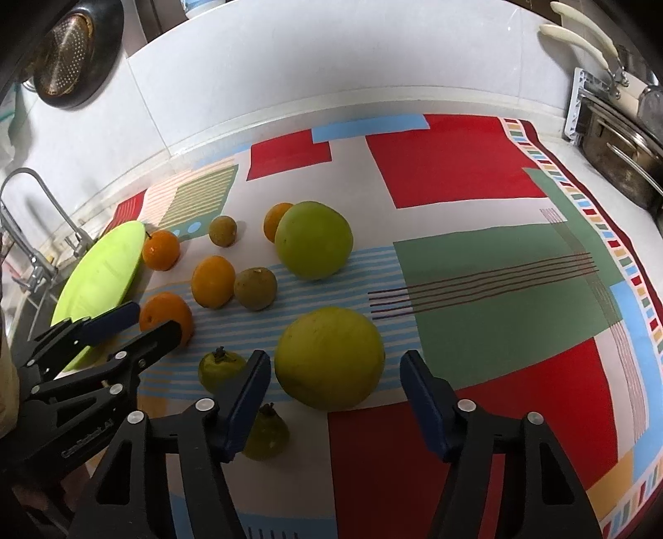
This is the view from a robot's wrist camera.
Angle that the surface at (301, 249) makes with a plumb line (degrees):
33°
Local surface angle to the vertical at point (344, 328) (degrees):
70°
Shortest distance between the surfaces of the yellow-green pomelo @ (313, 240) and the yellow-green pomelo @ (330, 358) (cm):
4.1 centimeters
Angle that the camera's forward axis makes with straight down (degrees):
39°
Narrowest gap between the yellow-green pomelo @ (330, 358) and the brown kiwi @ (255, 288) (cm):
4.8 centimeters
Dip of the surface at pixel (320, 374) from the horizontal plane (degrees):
35°
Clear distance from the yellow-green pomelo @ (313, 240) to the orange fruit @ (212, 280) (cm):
3.6 centimeters
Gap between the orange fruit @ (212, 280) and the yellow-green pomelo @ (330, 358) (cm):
7.1 centimeters
